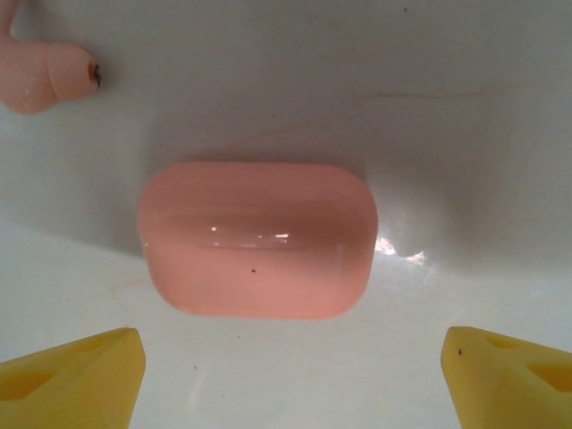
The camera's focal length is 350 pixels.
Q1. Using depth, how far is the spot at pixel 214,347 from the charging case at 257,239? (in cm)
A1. 6.9 centimeters.

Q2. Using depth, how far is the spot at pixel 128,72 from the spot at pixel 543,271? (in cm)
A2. 13.1 centimeters.

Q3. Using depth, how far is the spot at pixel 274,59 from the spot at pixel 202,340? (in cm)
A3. 10.0 centimeters.

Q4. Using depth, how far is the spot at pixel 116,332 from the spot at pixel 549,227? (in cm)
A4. 12.0 centimeters.

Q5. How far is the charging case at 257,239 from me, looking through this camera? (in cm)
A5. 8.2 centimeters.

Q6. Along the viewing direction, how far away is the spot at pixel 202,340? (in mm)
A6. 129 millimeters.

